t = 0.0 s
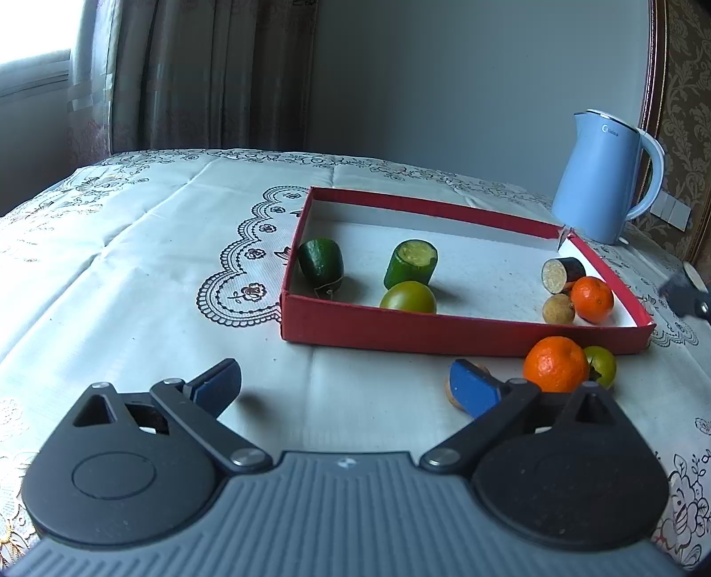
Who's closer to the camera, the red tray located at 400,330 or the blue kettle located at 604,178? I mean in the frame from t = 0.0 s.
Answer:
the red tray
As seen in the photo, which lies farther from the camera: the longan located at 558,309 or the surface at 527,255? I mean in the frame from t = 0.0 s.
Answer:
the surface at 527,255
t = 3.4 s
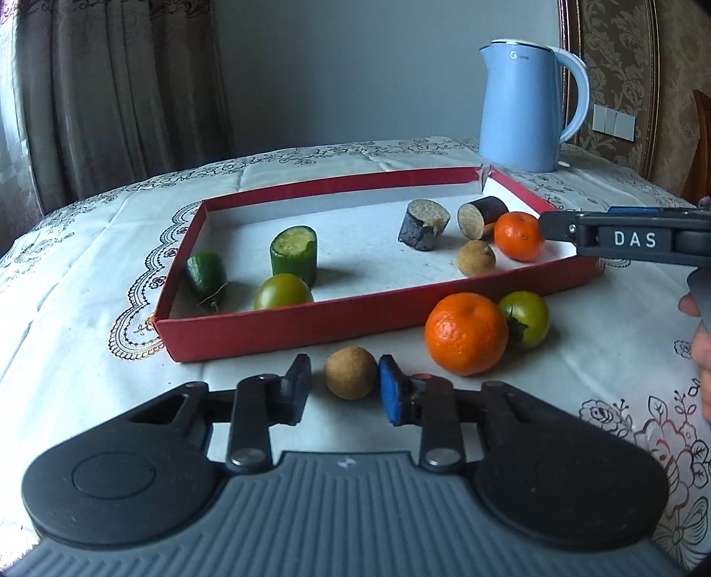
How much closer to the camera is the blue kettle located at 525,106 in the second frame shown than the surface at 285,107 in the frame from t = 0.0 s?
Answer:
27.7 inches
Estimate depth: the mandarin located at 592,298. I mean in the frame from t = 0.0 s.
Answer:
9.4 inches
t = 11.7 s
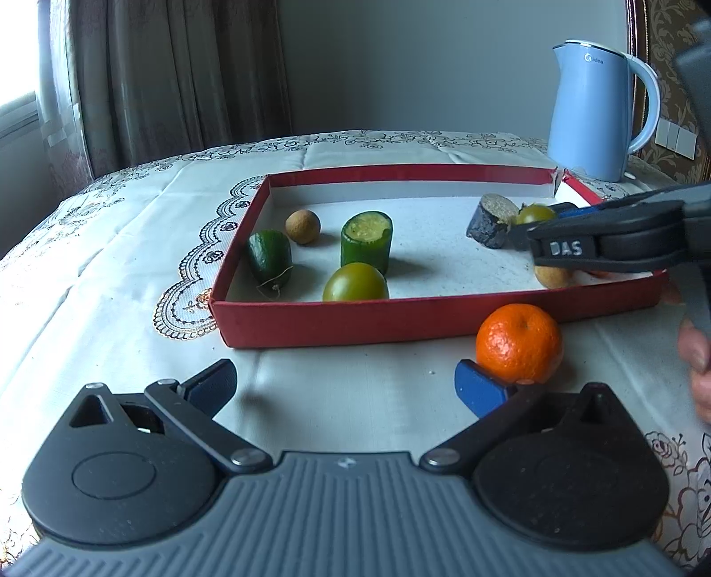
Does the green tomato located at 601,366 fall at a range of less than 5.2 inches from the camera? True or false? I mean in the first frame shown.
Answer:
false
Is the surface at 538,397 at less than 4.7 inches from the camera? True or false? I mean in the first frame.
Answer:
true
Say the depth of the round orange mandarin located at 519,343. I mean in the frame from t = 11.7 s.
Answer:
5.1 inches
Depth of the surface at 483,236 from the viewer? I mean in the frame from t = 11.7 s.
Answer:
9.4 inches
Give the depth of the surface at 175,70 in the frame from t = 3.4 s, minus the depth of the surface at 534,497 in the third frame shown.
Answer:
31.7 inches
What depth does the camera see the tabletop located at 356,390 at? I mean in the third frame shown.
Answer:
6.0 inches
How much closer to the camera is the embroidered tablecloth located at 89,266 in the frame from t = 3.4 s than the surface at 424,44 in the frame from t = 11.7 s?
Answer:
24.3 inches
